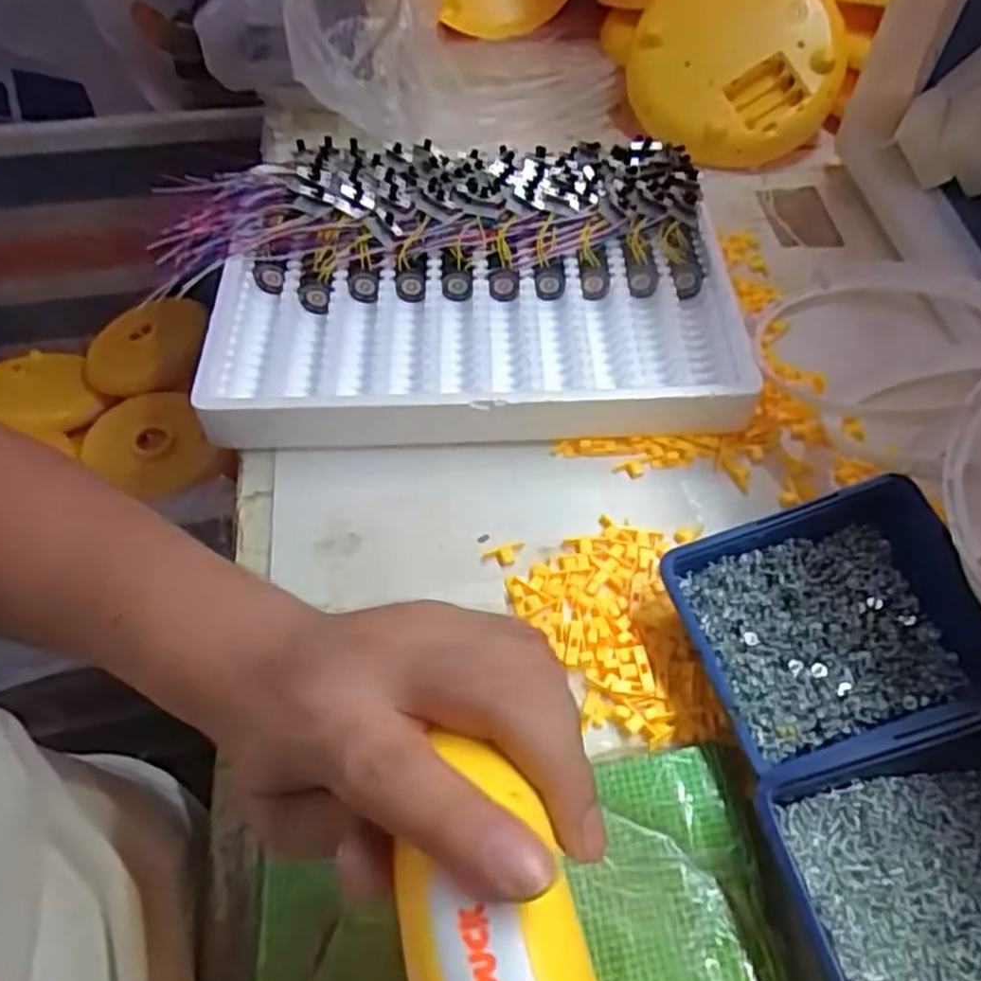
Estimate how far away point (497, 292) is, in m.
0.501
